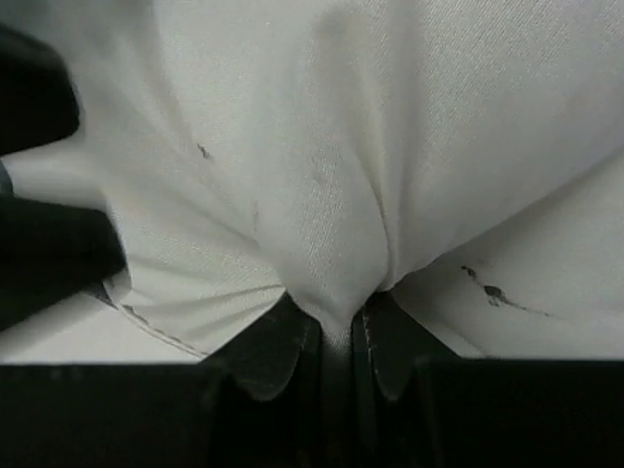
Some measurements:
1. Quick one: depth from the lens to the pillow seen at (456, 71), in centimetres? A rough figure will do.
11 centimetres
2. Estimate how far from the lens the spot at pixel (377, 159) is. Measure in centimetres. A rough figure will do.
12 centimetres
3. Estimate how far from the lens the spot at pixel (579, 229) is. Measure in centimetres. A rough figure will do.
13 centimetres
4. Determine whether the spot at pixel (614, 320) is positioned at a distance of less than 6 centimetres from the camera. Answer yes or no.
no
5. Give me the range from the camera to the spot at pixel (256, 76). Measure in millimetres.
131 millimetres
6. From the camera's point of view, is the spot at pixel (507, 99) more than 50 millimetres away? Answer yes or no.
yes
